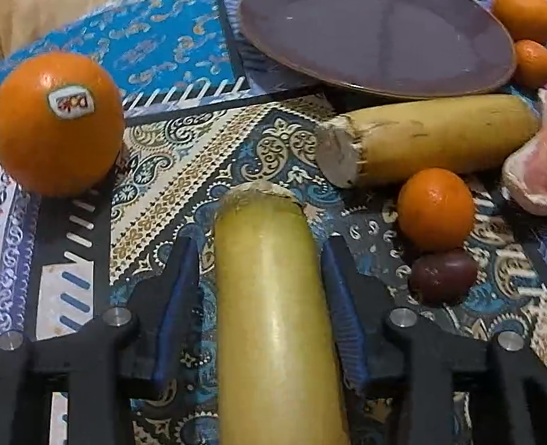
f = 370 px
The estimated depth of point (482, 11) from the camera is 21.9 cm.
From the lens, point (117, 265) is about 14.2 cm away.
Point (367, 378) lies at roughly 6.9 cm from the camera.
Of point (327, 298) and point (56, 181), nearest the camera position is point (327, 298).
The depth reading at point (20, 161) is 12.2 cm.
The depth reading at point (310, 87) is 19.8 cm.
